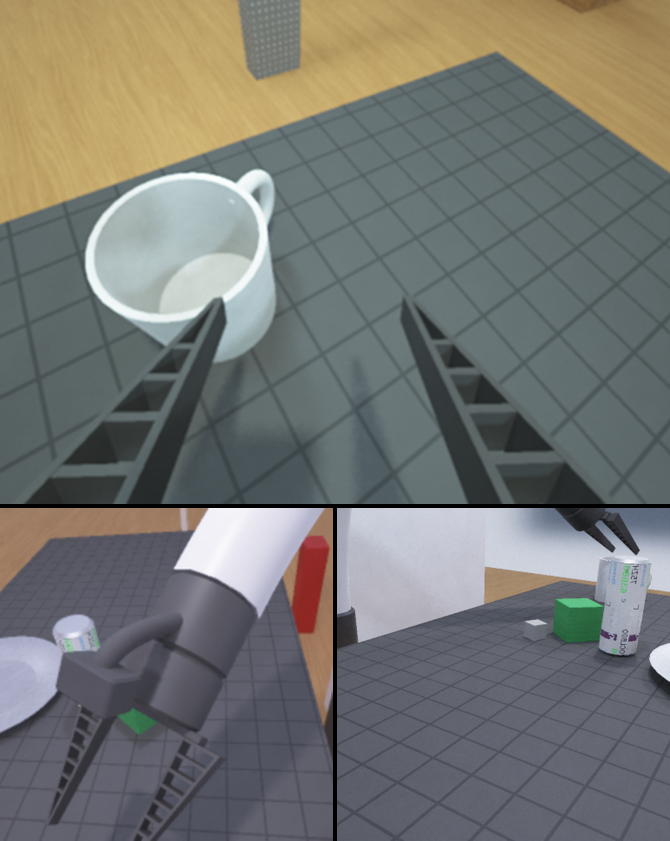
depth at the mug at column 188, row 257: 237 mm
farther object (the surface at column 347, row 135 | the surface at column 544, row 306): The surface at column 347, row 135
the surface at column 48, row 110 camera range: 1255 mm
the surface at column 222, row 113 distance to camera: 1345 mm
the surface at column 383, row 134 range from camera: 340 mm
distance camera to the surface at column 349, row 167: 312 mm
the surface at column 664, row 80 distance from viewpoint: 1810 mm
